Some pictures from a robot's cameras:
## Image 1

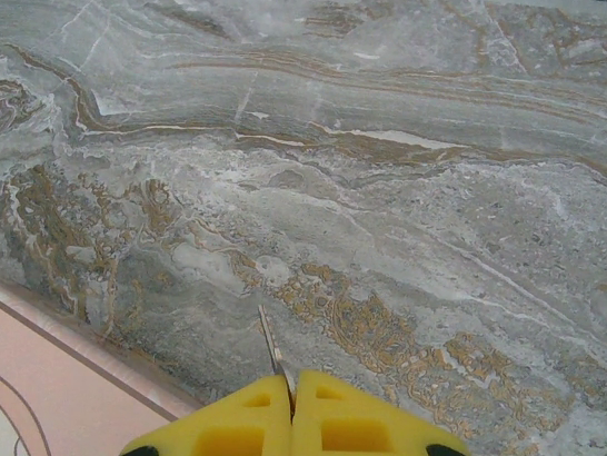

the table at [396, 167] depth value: 21.7 cm.
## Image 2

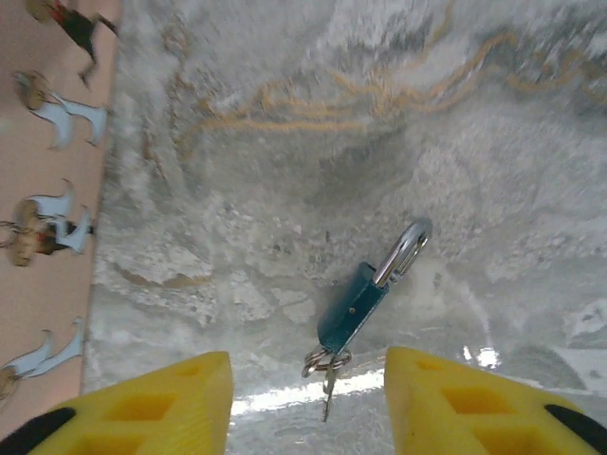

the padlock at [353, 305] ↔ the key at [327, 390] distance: 4.1 cm.
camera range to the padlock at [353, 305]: 11.9 cm.
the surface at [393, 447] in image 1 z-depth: 6.4 cm.
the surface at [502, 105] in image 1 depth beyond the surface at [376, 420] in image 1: 15.9 cm.
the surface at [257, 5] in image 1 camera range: 26.9 cm.
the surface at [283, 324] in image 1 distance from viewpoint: 18.7 cm.
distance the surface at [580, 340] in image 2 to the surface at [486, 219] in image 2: 5.2 cm.
